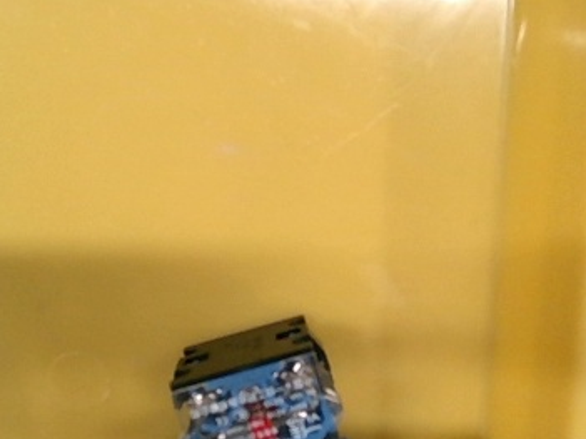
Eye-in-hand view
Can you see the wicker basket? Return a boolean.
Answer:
false
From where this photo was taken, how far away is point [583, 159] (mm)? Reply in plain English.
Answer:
Looks like 144 millimeters.
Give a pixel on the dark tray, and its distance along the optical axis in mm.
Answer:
I can't answer that: there isn't a dark tray in the photo.
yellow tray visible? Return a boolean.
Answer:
true
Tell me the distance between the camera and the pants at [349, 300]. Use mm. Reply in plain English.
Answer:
I can't tell, because I don't see any pants.
